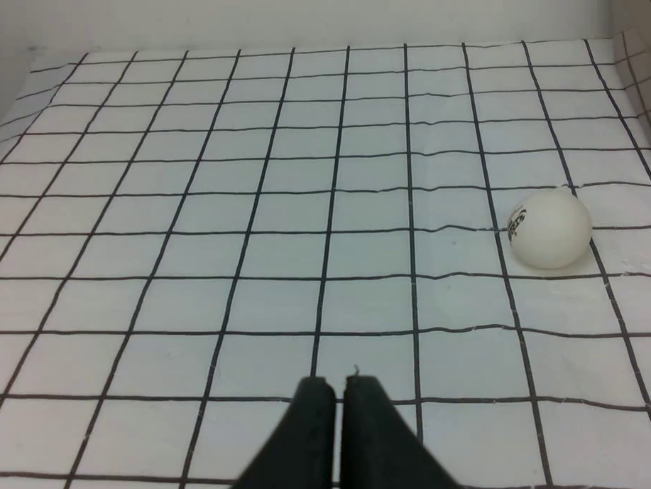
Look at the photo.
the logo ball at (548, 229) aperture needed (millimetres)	40
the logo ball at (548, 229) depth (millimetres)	313
